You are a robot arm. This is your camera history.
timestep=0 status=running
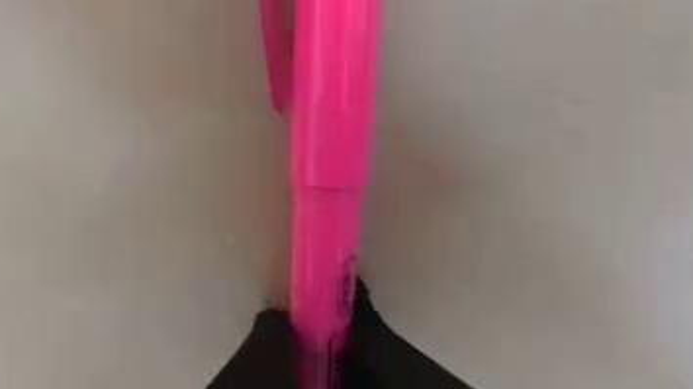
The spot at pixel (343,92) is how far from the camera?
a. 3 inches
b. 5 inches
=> a
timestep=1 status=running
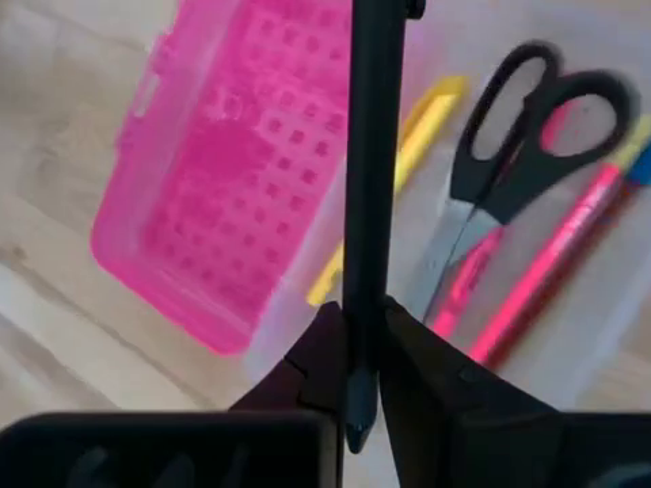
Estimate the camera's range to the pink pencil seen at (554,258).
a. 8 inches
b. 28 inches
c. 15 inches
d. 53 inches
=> a
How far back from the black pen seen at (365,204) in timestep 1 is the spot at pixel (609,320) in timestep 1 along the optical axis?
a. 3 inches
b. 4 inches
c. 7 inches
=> b
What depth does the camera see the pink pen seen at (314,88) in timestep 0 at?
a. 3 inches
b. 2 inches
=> a
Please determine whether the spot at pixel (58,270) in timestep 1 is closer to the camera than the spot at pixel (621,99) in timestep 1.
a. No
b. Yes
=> a
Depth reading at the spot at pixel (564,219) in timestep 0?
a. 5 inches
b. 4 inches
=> b
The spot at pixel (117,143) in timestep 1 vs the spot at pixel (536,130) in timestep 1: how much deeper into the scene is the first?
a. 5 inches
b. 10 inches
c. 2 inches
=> a
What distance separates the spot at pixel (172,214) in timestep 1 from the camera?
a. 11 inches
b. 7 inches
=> a
